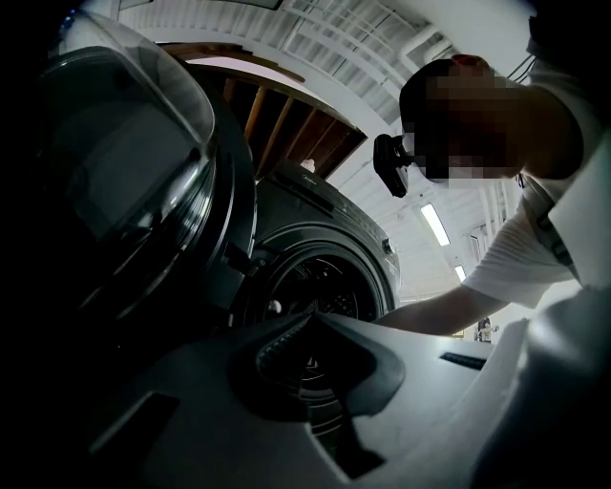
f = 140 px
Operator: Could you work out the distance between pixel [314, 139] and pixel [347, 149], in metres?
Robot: 0.5 meters
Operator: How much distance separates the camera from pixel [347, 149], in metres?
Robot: 1.7 meters
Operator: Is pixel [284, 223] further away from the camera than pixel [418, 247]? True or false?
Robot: false
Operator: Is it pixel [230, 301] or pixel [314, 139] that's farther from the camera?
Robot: pixel [314, 139]
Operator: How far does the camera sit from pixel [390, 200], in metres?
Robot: 2.1 meters
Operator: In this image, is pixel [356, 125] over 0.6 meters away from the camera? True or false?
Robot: true
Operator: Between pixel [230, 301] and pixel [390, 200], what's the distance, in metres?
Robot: 2.5 meters
